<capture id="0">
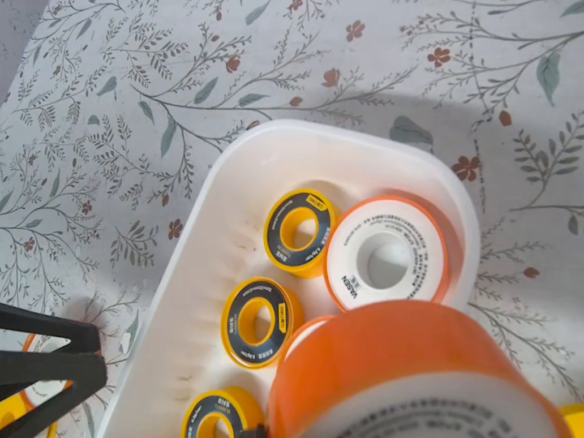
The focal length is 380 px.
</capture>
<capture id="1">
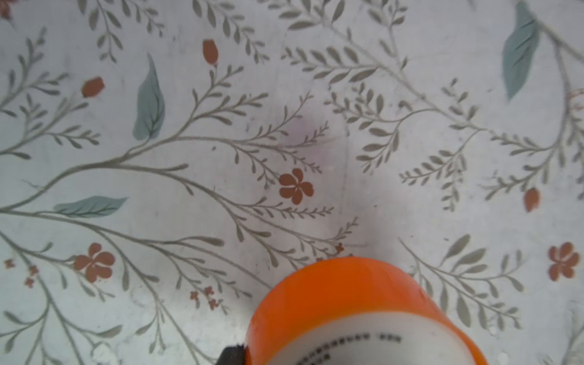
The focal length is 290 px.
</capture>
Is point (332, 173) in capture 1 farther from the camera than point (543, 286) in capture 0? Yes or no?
No

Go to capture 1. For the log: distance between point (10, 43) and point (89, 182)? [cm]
5.9 cm

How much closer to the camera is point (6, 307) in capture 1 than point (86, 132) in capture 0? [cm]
33.0 cm

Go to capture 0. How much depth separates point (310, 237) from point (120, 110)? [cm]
16.4 cm

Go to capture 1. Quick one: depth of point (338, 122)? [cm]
12.0 cm

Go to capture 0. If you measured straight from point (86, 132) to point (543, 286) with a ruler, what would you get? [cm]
46.0 cm

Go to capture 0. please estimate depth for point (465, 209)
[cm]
16.6 cm

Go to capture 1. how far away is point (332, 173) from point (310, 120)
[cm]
2.2 cm

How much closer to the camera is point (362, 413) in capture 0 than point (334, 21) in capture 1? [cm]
5.0 cm

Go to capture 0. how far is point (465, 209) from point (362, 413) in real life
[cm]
12.2 cm

